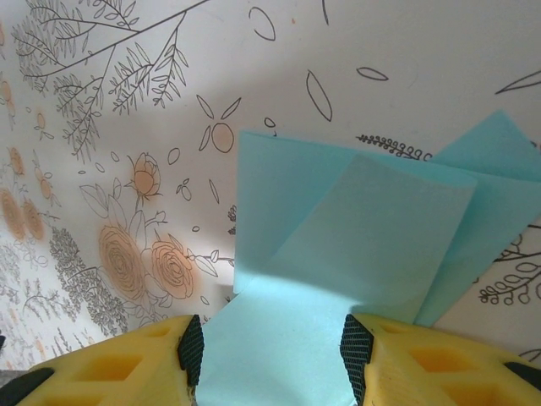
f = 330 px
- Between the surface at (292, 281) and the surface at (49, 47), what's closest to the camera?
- The surface at (292, 281).
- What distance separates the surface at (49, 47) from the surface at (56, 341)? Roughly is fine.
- 0.22 meters.
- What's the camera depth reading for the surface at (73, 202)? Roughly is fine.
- 0.18 meters.
